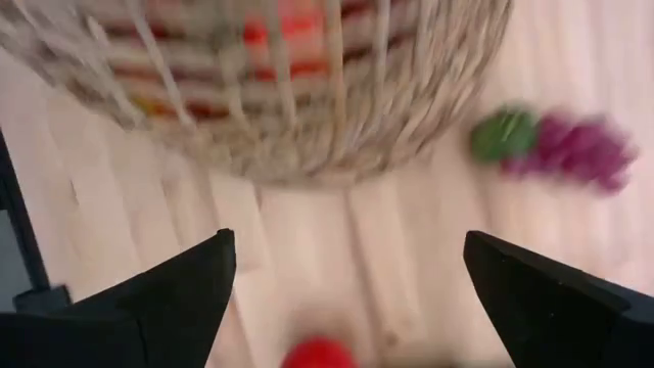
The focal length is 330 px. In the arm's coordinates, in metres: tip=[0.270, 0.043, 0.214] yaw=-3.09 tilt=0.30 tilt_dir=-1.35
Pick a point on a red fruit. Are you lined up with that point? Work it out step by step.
Red fruit: pixel (319, 353)
Spot straight below the gripper: (345, 188)
Error right in the image ≈ -0.024 m
Error up in the image ≈ -0.160 m
Image right, in the arm's axes = (cos(yaw), sin(yaw)) = (cos(-3.09), sin(-3.09)) = (-0.999, -0.052)
Image up, in the arm's axes = (-sin(yaw), cos(yaw)) = (0.052, -0.999)
Move = error right × image right + error up × image up = -0.024 × (-0.999, -0.052) + (-0.160) × (0.052, -0.999) = (0.016, 0.161) m
Goal = tip + move = (0.270, 0.043) + (0.016, 0.161) = (0.286, 0.204) m
Length of the move = √(0.016² + 0.161²) = 0.162 m
Lined up (within 0.02 m)? 0.162 ≥ 0.02, so no
